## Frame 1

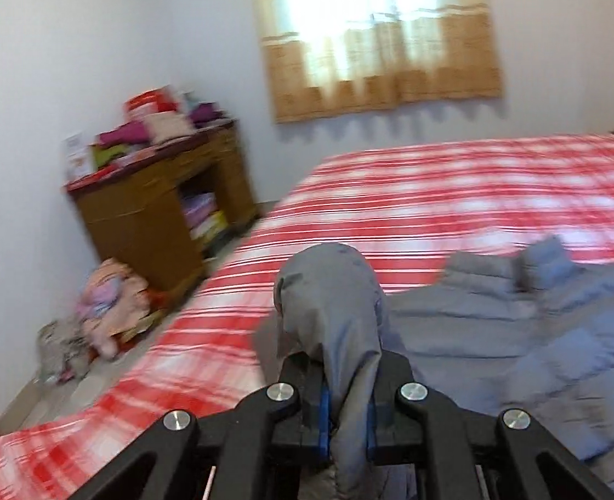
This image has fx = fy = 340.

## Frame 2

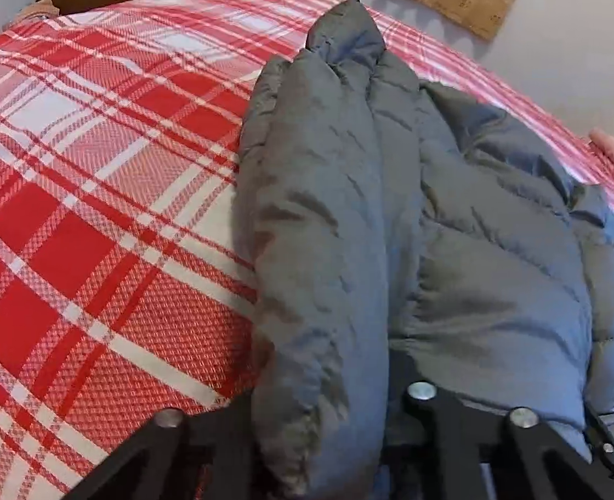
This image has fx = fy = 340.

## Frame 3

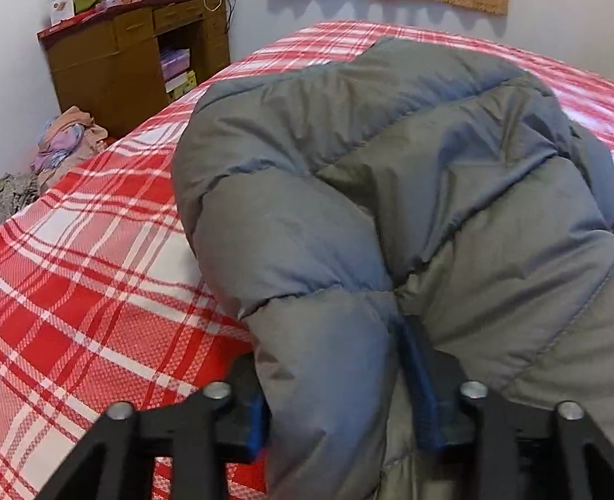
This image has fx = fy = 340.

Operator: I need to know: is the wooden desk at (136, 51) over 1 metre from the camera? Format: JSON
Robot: {"answer": true}
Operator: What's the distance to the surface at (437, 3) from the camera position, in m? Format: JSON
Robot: {"answer_m": 1.58}
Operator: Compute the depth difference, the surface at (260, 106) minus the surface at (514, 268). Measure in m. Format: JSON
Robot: {"answer_m": 0.03}
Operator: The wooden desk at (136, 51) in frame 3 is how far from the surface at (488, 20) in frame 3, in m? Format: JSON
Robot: {"answer_m": 2.03}
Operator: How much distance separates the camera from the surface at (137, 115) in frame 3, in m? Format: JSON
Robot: {"answer_m": 1.43}
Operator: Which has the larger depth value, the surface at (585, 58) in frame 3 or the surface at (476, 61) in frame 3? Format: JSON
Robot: {"answer": "surface at (585, 58) in frame 3"}
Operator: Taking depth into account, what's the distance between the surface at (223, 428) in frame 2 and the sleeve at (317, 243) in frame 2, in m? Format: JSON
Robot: {"answer_m": 0.05}
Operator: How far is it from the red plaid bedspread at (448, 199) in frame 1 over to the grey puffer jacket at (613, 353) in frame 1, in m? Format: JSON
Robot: {"answer_m": 0.58}
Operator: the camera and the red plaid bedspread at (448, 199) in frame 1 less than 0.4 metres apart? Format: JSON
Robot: {"answer": false}
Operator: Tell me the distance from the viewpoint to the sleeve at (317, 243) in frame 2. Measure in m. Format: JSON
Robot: {"answer_m": 0.09}
